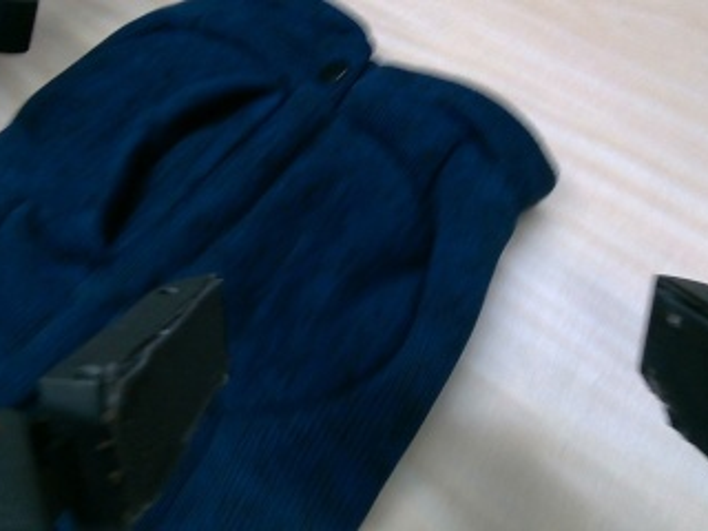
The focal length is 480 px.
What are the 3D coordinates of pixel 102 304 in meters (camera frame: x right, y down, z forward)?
(-0.078, 0.012, 0.157)

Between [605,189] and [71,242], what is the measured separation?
18.6cm

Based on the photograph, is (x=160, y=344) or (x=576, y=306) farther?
(x=576, y=306)

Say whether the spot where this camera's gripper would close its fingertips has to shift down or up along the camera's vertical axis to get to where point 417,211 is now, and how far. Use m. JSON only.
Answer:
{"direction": "up", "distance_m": 0.024}

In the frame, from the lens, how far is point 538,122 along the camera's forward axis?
18.0 cm

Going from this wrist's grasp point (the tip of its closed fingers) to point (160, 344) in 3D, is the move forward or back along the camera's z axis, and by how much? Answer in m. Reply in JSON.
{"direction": "back", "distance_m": 0.040}

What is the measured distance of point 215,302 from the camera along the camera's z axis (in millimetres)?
90

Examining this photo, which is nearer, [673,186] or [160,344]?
[160,344]

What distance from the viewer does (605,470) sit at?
0.420ft

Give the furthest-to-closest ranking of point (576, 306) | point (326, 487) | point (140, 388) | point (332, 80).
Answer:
1. point (332, 80)
2. point (576, 306)
3. point (326, 487)
4. point (140, 388)

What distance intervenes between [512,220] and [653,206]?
0.170 ft

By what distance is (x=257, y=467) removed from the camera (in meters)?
0.131

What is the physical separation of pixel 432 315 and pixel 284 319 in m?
0.044

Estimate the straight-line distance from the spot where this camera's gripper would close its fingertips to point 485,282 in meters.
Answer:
0.042

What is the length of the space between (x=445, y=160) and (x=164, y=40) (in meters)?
0.130

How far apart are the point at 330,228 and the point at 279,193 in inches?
0.88

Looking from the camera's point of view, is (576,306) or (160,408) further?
(576,306)

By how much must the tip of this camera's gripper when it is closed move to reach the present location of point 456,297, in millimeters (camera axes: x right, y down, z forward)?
(14, 3, 33)

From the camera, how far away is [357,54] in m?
0.190

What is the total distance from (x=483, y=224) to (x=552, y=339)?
0.137 ft

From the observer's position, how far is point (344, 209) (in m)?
0.162

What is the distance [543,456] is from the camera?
0.433 feet

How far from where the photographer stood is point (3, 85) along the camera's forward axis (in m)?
0.233

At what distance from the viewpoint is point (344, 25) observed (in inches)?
7.75

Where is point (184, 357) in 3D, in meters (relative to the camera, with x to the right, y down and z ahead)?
(-0.026, 0.014, 0.078)

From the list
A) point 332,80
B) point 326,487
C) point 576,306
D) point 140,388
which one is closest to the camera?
point 140,388

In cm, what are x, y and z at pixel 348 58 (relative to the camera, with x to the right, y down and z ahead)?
(-0.2, -8.1, 18.9)
